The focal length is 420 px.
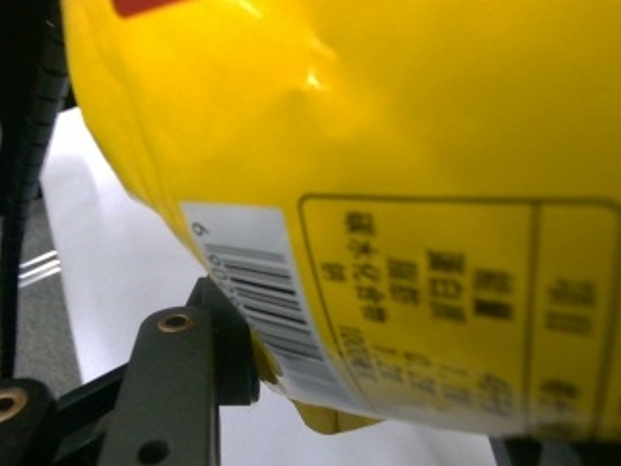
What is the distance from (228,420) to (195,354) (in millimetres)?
98

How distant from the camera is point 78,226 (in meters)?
0.234

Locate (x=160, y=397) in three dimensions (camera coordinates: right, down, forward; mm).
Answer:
(-24, 26, 66)

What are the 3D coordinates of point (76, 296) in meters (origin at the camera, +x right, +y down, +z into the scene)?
(-0.114, 0.031, 0.203)

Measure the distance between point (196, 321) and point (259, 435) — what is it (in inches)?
3.56

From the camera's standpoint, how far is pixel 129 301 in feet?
0.651

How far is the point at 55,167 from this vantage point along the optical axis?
0.270 meters

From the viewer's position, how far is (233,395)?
86 millimetres

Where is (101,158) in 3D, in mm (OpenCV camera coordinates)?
(-136, -49, 272)

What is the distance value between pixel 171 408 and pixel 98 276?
0.169 meters

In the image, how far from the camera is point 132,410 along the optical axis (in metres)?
0.063

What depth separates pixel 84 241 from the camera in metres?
0.226

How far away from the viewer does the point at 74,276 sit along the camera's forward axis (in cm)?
21.0

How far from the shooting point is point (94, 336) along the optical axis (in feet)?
0.615

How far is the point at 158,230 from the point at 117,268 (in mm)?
29

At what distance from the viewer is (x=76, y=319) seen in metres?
0.194
